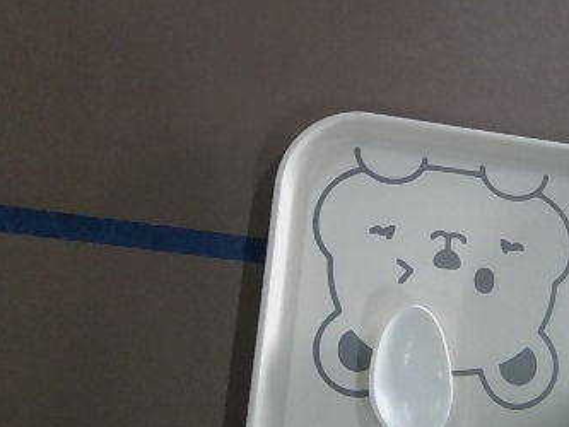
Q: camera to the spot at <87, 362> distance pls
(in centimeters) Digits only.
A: 30.1
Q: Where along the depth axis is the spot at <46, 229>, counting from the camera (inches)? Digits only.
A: 12.1
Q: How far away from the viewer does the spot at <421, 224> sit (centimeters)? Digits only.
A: 32.2
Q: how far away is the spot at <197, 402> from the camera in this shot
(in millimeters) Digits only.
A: 304
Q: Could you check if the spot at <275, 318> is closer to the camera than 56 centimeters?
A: Yes
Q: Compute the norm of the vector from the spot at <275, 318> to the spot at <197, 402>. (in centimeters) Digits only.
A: 4.2
